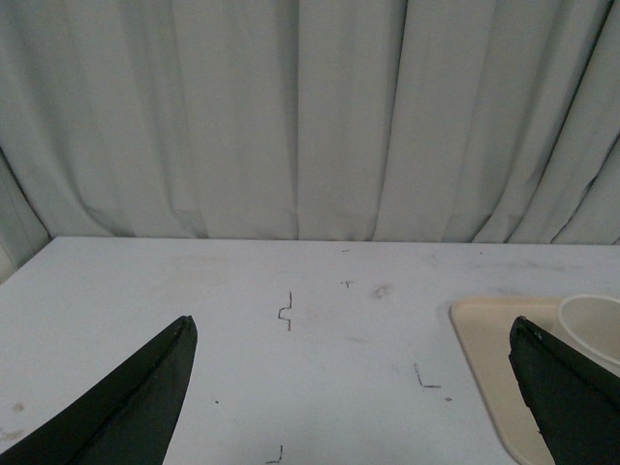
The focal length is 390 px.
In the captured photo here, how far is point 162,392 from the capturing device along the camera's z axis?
82mm

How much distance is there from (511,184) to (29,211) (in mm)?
702

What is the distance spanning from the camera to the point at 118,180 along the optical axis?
53.9 cm

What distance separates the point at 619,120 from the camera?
0.48m

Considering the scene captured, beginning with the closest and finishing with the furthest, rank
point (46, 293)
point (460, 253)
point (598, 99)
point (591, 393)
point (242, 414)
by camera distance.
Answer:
point (591, 393) < point (242, 414) < point (598, 99) < point (46, 293) < point (460, 253)

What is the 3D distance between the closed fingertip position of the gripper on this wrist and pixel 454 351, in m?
0.37

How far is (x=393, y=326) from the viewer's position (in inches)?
17.97

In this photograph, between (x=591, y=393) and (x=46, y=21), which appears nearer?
(x=591, y=393)

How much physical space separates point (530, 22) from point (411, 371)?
41.0 cm

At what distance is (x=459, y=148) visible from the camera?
1.662ft

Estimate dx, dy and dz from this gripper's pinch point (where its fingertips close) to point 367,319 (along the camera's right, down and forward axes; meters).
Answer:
(0.061, 0.076, 0.366)

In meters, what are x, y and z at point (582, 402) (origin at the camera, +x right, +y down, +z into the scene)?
(0.054, 0.033, 0.076)

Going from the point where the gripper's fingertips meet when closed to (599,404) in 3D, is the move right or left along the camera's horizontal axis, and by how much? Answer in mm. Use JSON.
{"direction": "right", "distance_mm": 46}

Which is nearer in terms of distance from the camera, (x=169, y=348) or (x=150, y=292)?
(x=169, y=348)

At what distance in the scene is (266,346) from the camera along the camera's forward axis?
43.0 cm

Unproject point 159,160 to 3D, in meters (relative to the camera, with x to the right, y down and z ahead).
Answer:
(-0.203, -0.106, 0.522)

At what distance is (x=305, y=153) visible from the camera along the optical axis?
0.51m

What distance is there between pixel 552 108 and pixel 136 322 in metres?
0.58

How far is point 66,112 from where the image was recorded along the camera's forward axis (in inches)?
19.29

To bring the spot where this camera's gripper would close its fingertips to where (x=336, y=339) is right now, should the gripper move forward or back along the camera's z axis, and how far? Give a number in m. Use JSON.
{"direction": "forward", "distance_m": 0.338}

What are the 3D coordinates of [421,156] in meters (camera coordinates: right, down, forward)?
(0.148, -0.108, 0.510)

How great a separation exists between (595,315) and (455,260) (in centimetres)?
21.3

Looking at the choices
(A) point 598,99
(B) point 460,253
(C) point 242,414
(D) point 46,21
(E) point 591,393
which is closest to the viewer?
(E) point 591,393

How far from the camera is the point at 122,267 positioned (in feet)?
1.82

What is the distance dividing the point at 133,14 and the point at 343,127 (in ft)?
0.88

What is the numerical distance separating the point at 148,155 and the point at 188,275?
170mm
